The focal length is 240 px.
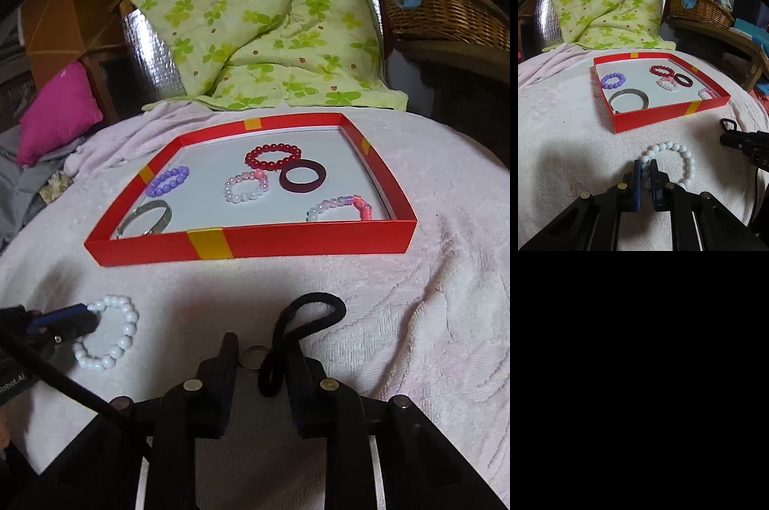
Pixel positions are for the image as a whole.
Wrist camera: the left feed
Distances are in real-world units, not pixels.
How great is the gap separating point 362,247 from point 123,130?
0.640 metres

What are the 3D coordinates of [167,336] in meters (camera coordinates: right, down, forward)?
(-0.055, 0.050, 0.137)

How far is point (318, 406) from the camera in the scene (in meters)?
0.067

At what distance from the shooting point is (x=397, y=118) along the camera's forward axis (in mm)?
395

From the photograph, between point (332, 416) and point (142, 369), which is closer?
point (332, 416)

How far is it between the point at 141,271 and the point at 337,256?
15.1cm

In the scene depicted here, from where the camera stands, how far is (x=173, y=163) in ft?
1.065

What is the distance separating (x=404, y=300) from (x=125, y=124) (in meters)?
0.726

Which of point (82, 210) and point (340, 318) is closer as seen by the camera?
point (340, 318)

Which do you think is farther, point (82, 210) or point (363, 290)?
point (82, 210)

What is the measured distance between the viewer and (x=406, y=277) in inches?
5.30

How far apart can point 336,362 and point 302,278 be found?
56 mm

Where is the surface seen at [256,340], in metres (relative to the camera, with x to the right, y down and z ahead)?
(0.001, 0.047, 0.125)

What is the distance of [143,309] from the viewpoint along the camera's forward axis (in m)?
0.155

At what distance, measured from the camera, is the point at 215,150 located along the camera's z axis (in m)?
0.321

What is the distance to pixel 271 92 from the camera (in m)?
0.581

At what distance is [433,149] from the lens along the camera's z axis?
272 millimetres

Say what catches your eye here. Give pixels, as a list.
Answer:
- small ring (253, 356)
- black hair tie (312, 318)
- magenta pillow (56, 110)
